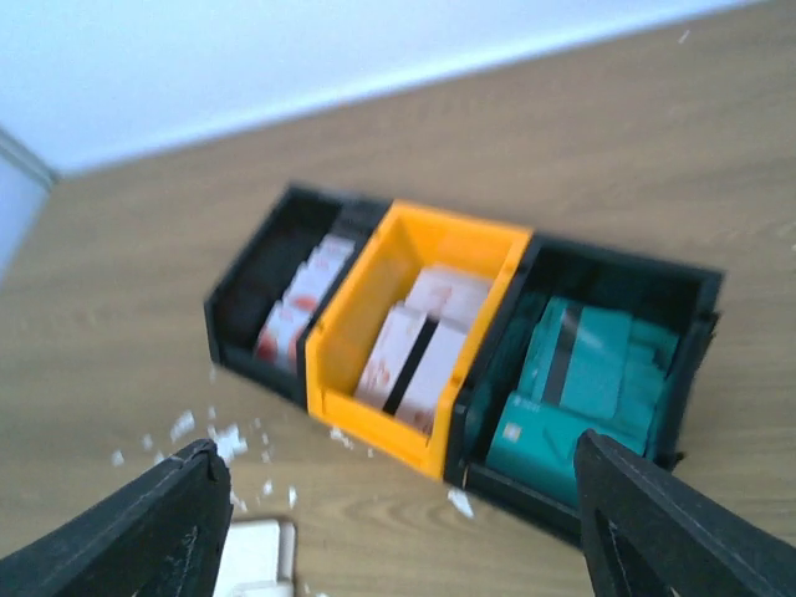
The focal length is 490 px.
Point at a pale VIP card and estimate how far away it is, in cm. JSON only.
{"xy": [402, 326], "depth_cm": 40.5}
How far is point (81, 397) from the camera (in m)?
0.52
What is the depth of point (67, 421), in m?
0.50
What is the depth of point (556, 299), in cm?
38.2
